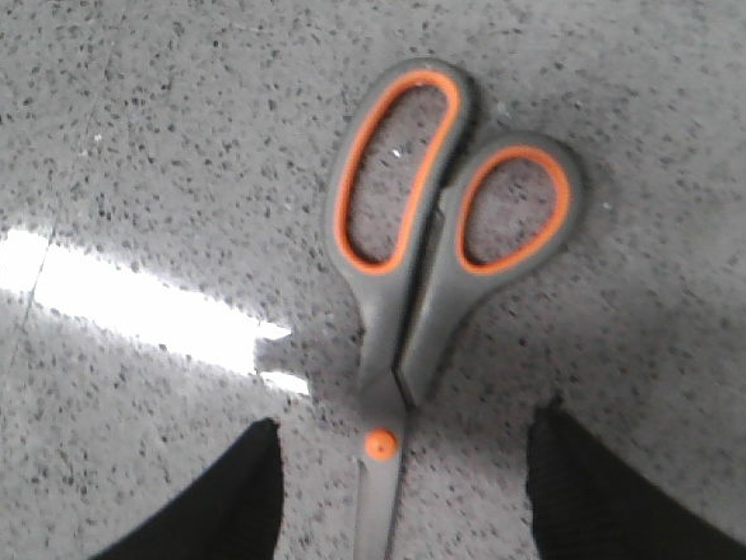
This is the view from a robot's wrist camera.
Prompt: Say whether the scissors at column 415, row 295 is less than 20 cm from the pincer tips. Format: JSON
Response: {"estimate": true}

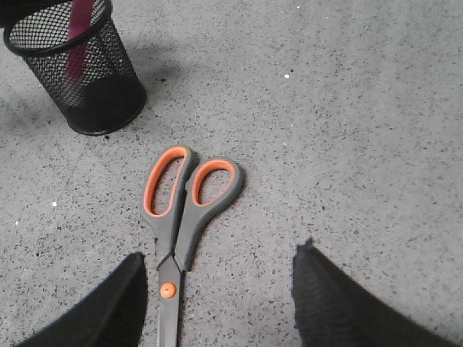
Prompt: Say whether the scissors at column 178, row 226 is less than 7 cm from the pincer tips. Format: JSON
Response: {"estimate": false}

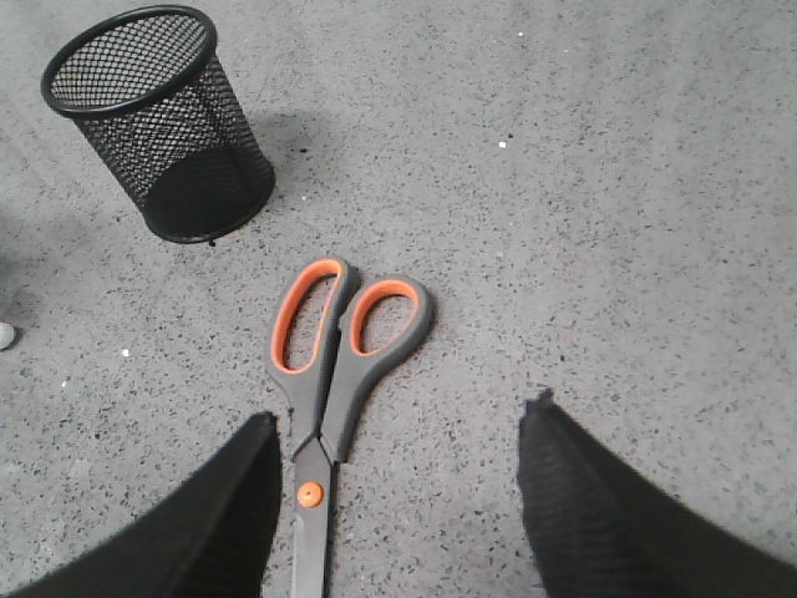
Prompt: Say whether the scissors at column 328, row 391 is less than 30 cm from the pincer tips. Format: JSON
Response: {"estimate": true}

